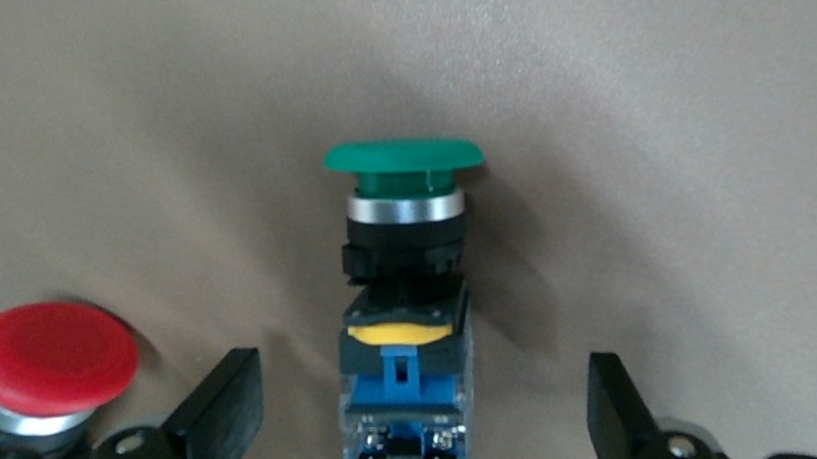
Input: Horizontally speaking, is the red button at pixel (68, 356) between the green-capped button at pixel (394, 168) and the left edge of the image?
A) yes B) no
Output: A
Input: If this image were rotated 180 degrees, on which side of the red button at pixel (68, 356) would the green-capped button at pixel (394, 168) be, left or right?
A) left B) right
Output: A
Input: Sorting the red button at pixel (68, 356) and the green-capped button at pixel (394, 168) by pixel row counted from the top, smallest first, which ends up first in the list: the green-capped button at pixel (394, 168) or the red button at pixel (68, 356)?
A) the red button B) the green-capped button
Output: B
